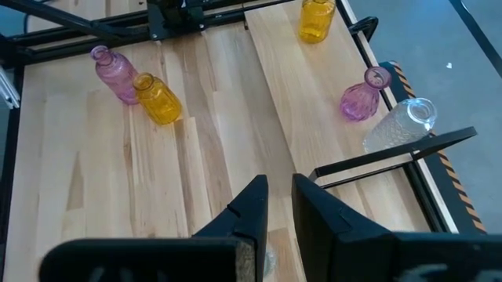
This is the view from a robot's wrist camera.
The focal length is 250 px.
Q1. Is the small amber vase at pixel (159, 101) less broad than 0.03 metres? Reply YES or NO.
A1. NO.

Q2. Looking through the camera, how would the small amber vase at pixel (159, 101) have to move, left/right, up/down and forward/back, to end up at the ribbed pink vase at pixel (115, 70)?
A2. Left by 0.078 metres; up by 0.054 metres; back by 0.004 metres.

